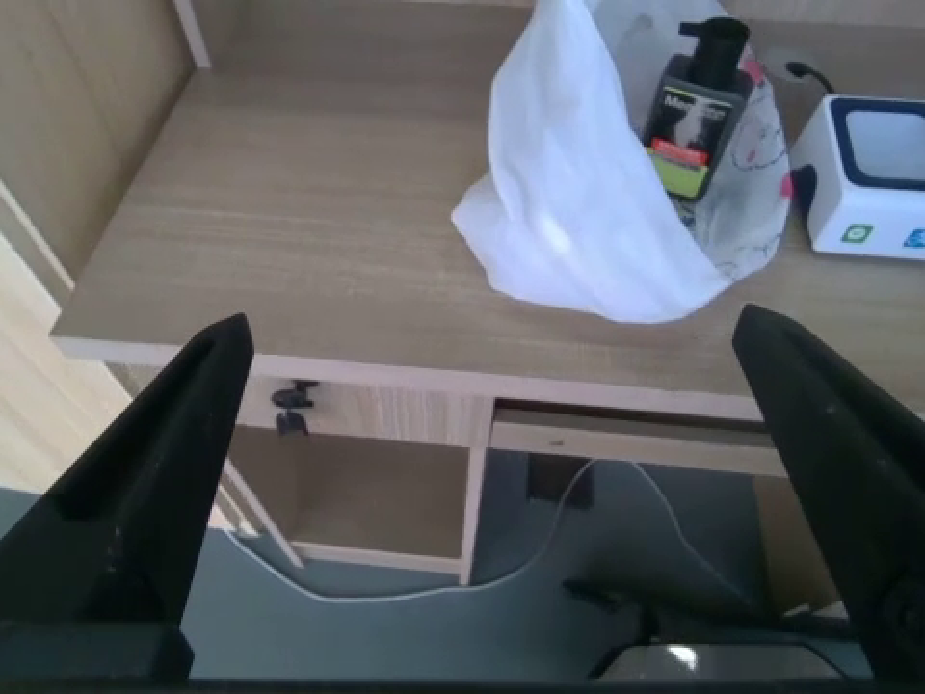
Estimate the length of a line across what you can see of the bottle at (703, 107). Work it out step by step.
Actual size: about 5.8 cm
Edges: (658, 90), (737, 120)
Apparent size = sqrt((737 - 658)^2 + (120 - 90)^2) = 85 px
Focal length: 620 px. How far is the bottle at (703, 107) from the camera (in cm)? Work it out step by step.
Distance = focal length * actual size / apparent size = 620 * 5.8 / 85 = 42.3 cm
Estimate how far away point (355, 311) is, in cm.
44.2
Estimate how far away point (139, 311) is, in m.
0.443
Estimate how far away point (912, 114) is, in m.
0.456
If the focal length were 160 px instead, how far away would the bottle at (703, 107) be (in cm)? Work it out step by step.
Distance = focal length * actual size / apparent size = 160 * 5.8 / 85 = 10.9 cm
